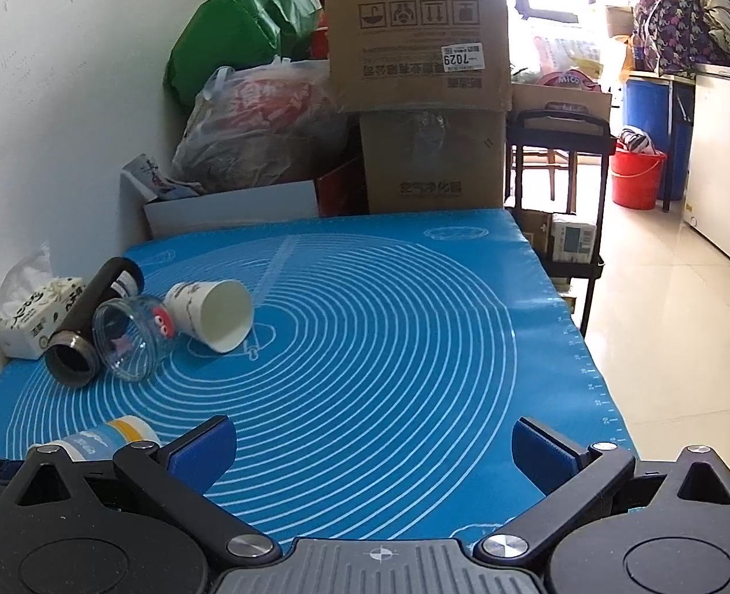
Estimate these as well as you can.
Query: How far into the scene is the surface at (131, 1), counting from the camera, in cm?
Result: 65.8 cm from the camera.
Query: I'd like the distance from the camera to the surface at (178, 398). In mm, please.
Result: Approximately 353 mm.
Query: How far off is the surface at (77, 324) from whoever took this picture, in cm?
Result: It's roughly 37.7 cm from the lens.
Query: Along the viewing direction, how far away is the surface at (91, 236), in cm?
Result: Looks like 64.7 cm.
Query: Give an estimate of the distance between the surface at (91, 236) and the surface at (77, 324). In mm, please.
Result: Somewhere around 353 mm.
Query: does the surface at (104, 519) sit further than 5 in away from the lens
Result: no
